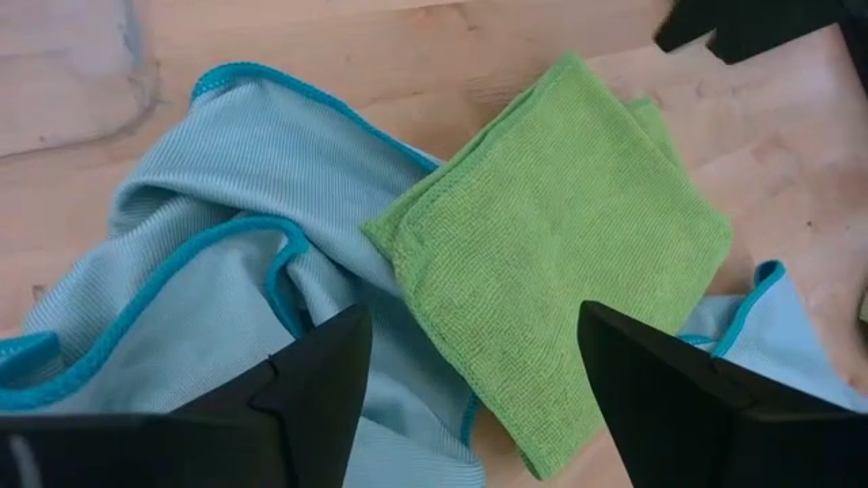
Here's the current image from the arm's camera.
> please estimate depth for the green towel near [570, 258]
21.7 cm
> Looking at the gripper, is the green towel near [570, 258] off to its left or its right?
right
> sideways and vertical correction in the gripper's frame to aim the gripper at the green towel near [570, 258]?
5.5 cm to the right, 2.3 cm down
